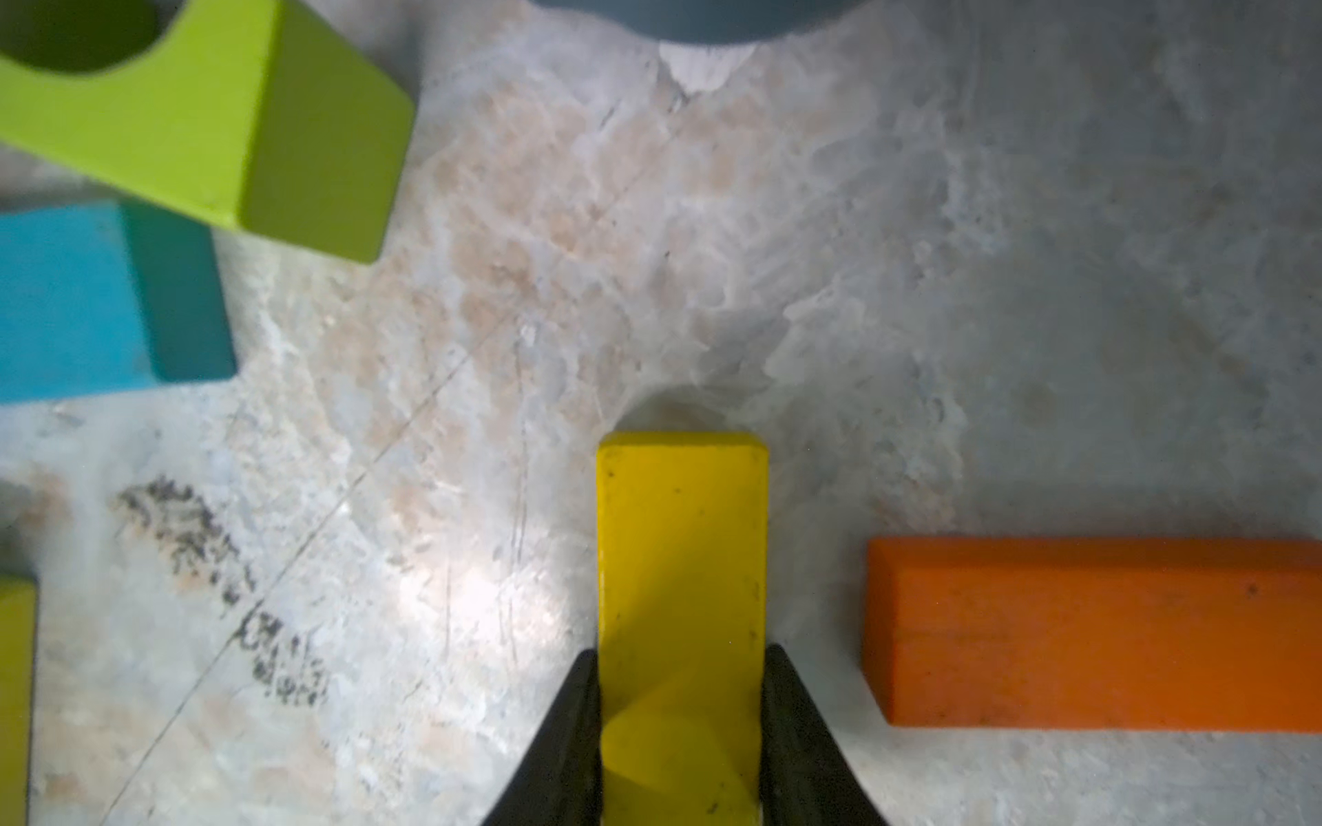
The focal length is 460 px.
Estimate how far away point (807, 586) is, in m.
0.095
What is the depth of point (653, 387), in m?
0.091
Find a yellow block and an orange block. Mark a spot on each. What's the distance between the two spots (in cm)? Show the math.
Yellow block: at (682, 486), depth ≈ 7.8 cm
Orange block: at (1012, 632), depth ≈ 8.1 cm
Gap in the image plane ≈ 6.3 cm
Depth gap = 8.1 − 7.8 = 0.3 cm
Straight-line distance = √(gap in the image plane² + depth gap²) = √(6.3² + 0.3²) = 6.3 cm
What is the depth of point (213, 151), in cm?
6.1
